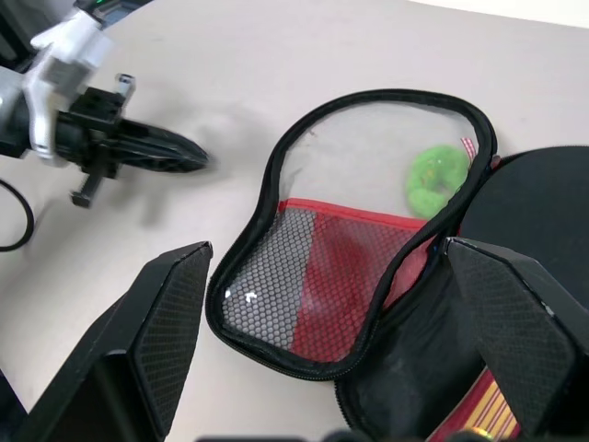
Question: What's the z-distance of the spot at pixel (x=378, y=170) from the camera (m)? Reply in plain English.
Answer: The depth of the spot at pixel (x=378, y=170) is 0.306 m.

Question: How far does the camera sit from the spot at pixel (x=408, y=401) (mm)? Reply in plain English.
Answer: In this image, the depth of the spot at pixel (x=408, y=401) is roughly 191 mm.

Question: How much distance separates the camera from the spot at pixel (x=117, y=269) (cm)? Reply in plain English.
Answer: The distance between the lens and the spot at pixel (x=117, y=269) is 29.4 cm.

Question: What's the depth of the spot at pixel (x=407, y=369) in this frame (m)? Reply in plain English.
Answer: The camera is separated from the spot at pixel (x=407, y=369) by 0.198 m.

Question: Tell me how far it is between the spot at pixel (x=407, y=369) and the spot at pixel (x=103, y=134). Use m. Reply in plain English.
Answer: The distance separating the spot at pixel (x=407, y=369) and the spot at pixel (x=103, y=134) is roughly 0.271 m.

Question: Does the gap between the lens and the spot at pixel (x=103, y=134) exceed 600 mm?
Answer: no

